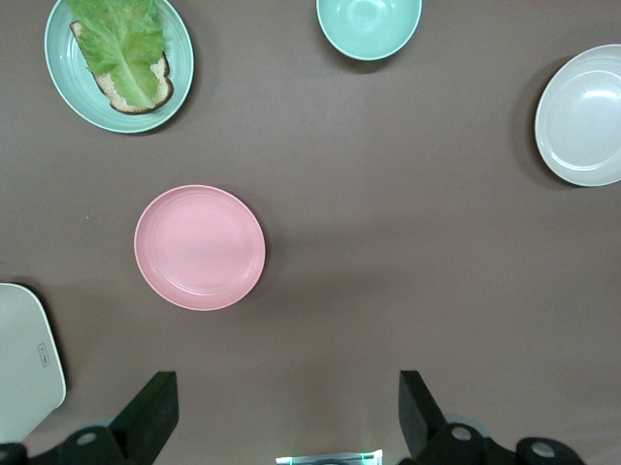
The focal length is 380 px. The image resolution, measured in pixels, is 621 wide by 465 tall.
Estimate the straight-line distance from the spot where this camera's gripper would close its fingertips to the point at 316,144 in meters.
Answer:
0.446

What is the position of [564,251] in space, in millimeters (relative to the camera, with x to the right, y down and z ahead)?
(408, 24, 606)

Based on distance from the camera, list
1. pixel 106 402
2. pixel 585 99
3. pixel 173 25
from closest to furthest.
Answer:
1. pixel 173 25
2. pixel 585 99
3. pixel 106 402

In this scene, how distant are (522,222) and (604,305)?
0.703ft

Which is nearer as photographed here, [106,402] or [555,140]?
[555,140]

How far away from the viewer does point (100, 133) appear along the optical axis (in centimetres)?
55.2

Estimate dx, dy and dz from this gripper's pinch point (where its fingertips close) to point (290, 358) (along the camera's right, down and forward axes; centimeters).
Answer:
(-2.9, 14.6, 47.6)

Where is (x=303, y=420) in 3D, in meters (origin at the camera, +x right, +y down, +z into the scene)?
(-0.018, 0.329, 0.668)

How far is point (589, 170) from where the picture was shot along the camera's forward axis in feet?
1.853

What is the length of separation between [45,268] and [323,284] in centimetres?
44.7

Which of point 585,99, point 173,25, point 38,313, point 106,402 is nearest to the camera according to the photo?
point 173,25

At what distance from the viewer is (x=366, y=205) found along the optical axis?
0.584 m

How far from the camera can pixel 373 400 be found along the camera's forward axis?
2.168ft

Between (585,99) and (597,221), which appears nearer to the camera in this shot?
(585,99)

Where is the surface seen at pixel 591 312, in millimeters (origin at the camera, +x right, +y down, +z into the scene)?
(470, 128, 631)

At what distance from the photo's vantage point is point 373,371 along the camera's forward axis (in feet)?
2.126

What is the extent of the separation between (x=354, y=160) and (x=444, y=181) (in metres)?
0.144

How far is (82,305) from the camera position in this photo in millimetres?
612

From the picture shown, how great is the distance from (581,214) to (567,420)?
1.253ft

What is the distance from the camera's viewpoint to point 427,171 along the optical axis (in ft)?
1.884

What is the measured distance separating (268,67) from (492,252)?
17.67 inches

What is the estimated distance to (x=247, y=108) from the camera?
54.9 centimetres

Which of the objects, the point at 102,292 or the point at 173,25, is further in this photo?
the point at 102,292

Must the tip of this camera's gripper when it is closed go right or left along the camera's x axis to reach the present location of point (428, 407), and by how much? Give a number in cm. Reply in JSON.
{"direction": "right", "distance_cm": 4.7}

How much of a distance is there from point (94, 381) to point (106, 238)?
0.258 metres

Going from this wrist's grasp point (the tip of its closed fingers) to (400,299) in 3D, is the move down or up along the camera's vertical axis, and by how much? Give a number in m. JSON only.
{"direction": "down", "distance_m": 0.042}

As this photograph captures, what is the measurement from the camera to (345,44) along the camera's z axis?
1.676ft
